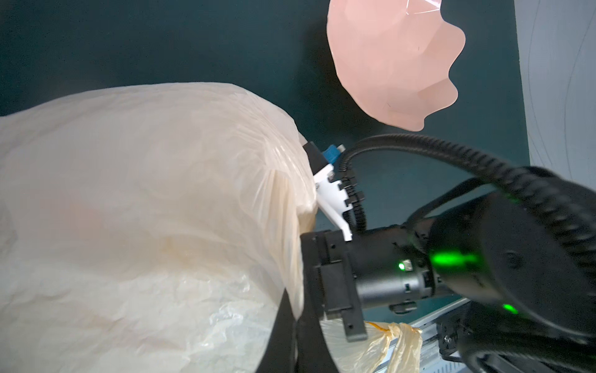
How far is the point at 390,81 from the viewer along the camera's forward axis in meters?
0.351

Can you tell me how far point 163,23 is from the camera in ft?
0.852

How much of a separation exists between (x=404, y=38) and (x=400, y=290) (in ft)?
1.230

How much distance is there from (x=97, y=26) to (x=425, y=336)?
2.166 ft

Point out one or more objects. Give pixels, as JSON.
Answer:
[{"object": "bag", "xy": [145, 193]}]

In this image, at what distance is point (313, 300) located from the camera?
0.138 m

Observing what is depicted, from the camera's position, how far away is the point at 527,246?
4.14 inches

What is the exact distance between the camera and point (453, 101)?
0.310 m

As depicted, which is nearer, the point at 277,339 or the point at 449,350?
the point at 277,339

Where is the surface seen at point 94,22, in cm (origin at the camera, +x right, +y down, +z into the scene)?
(-22.9, -16.9, 23.9)

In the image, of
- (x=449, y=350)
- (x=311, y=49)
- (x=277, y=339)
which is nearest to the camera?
(x=277, y=339)

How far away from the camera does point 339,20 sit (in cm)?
29.7

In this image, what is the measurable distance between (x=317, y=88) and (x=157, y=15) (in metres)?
0.222

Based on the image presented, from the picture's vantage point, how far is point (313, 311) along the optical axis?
0.249 feet

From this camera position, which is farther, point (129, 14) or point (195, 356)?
point (129, 14)

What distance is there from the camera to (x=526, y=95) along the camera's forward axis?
0.482 metres

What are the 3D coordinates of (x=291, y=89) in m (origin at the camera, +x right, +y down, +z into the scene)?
(-0.005, -0.126, 0.311)

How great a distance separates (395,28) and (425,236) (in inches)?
13.48
